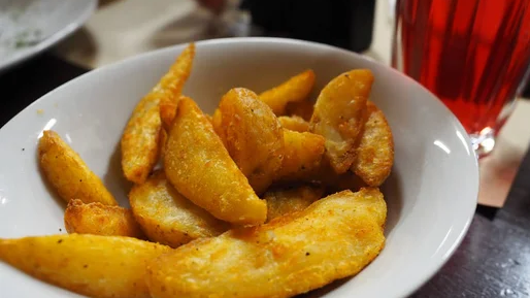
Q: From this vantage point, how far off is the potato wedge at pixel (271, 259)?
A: 24.4 cm
